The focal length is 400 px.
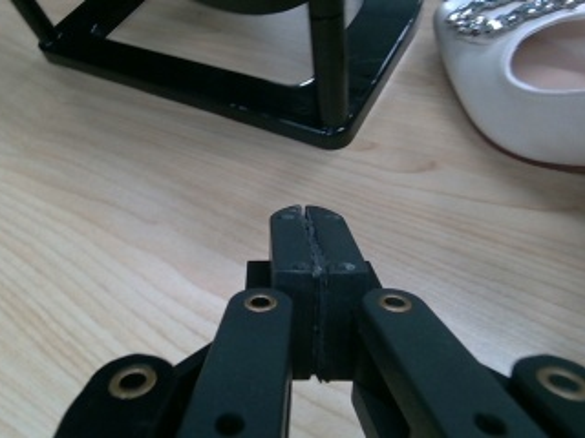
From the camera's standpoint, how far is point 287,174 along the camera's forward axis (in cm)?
21.9

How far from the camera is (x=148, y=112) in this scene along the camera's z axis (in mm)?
261

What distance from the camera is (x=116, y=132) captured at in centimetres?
25.6

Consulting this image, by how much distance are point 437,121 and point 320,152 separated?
6.7 centimetres

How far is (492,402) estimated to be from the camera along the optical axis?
0.171 feet

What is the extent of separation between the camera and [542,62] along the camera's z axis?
0.215 metres

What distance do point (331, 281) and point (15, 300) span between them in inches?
7.78

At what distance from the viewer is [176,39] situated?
299mm

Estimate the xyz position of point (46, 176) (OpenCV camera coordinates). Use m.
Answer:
(-0.157, -0.028, 0.244)

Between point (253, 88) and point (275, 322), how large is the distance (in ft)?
0.657

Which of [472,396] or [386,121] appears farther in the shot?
[386,121]

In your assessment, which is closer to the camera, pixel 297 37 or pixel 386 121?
pixel 386 121

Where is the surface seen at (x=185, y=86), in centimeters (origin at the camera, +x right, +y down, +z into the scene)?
(-6.9, -8.6, 25.2)

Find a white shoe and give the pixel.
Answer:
(560, 90)

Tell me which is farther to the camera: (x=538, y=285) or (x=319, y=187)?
(x=319, y=187)

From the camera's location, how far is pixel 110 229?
21.6 centimetres

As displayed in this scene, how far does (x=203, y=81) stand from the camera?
0.252 metres

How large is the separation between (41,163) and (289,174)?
16.7 cm
